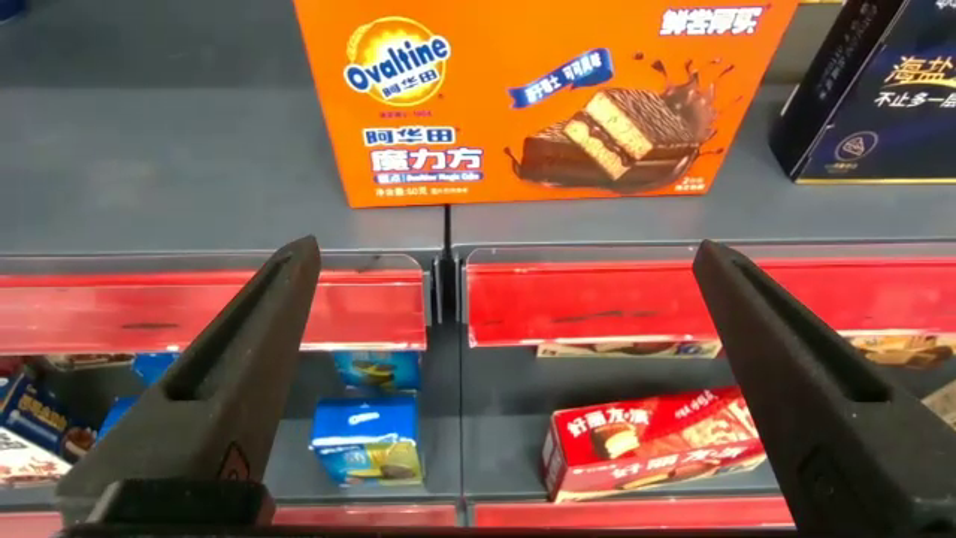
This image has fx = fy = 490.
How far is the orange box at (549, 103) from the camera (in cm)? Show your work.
Actual span ~ 17.6 cm
Edges: (321, 103), (747, 103)
Span in the image = 747 - 321 = 426 px
Distance = focal length * actual span / span in the image = 490 * 17.6 / 426 = 20.2 cm
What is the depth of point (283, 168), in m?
0.26
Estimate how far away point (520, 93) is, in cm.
19.8
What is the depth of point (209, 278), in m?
0.22
